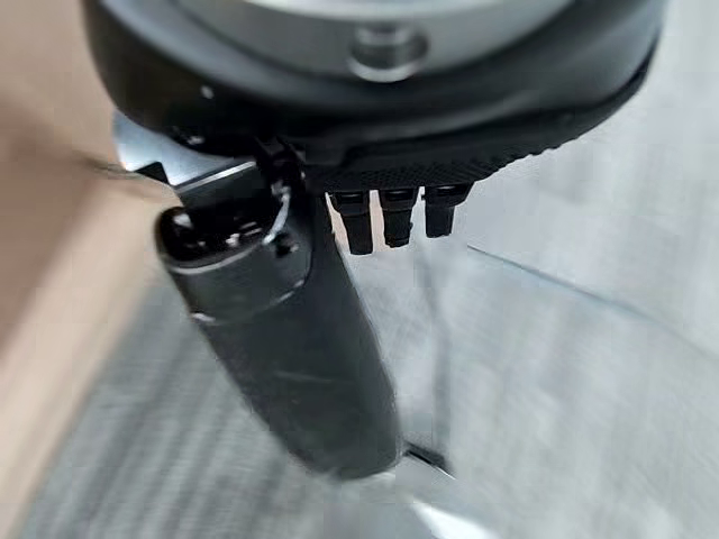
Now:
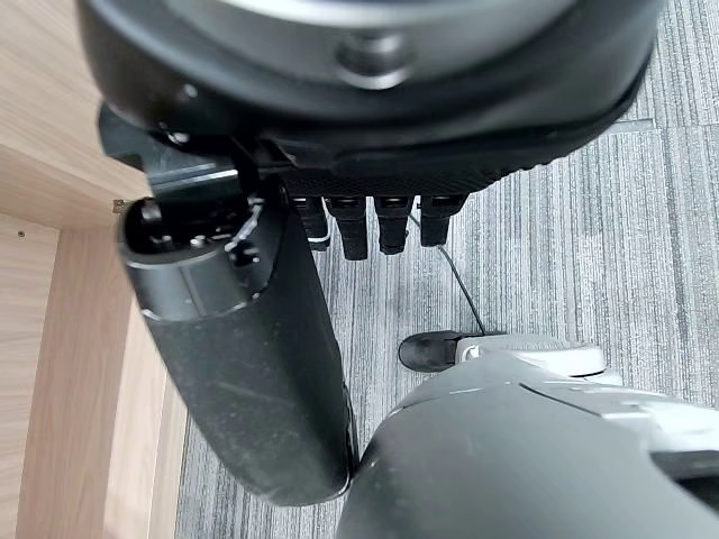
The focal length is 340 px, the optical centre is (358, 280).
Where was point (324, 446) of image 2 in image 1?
on the gripper
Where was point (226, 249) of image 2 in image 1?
moved
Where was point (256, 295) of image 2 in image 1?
on the gripper
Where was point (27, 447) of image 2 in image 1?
out of view
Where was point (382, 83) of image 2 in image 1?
moved
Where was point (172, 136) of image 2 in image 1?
on the gripper
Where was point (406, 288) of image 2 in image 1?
hidden
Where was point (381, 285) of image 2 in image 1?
hidden
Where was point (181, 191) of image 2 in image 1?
on the gripper
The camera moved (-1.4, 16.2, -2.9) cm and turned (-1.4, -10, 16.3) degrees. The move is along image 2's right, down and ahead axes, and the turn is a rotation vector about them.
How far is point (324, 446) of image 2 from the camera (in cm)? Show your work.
Same point in image 1: it moves with the camera, so can't triangulate
Depth by eye ≈ 8.1 cm
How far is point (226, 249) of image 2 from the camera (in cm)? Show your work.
Same point in image 1: it moved, so can't triangulate
Depth by eye ≈ 5.3 cm
